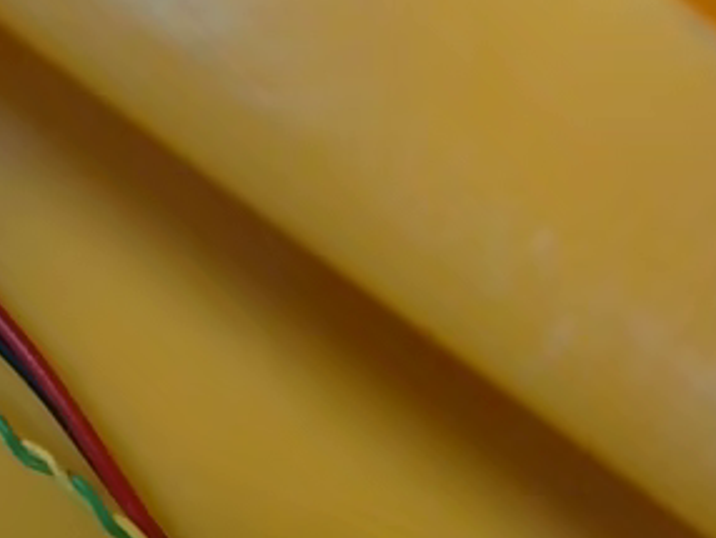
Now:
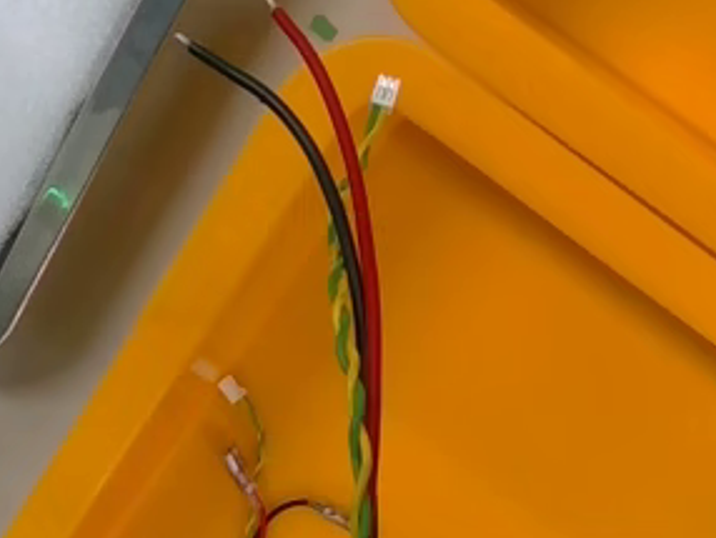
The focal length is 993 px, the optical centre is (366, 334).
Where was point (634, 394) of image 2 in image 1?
out of view
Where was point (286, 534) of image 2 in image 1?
out of view
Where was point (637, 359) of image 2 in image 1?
[372, 535]
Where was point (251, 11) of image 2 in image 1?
out of view
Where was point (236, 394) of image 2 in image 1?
out of view
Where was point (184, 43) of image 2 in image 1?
out of view
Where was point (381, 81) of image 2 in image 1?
out of view
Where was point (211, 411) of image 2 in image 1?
out of view
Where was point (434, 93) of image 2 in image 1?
out of view
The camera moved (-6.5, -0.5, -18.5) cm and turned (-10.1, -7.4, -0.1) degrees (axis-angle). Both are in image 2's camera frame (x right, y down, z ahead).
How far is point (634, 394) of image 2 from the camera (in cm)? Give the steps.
In image 1: out of view, so can't triangulate
Depth ≈ 29.0 cm
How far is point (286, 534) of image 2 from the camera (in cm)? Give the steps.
In image 1: out of view, so can't triangulate
Depth ≈ 32.3 cm
